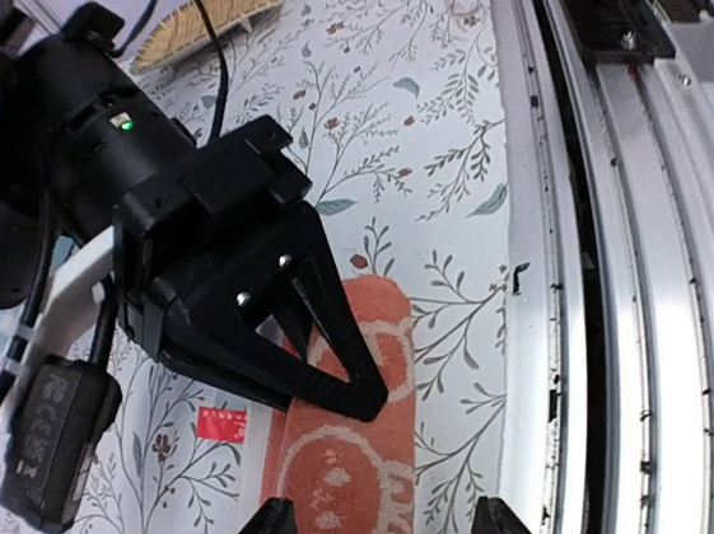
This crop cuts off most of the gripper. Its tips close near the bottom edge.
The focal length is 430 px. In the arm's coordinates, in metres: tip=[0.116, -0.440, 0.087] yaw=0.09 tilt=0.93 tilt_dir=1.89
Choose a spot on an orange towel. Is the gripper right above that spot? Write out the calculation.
Orange towel: at (343, 469)
Going straight down, the gripper lands at: (444, 506)
Error right in the image: about -0.025 m
Error up in the image: about 0.014 m
Image right, in the arm's axes = (cos(yaw), sin(yaw)) = (cos(0.09), sin(0.09)) = (0.996, 0.090)
Image up, in the arm's axes = (-sin(yaw), cos(yaw)) = (-0.090, 0.996)
Move = error right * image right + error up * image up = -0.025 * (0.996, 0.090) + 0.014 * (-0.090, 0.996) = (-0.026, 0.012) m
Target = tip + move = (0.116, -0.440) + (-0.026, 0.012) = (0.090, -0.428) m
Distance to move = sqrt((-0.026)^2 + 0.012^2) = 0.029 m
Lined up (within 0.02 m)? 0.029 >= 0.02, so no
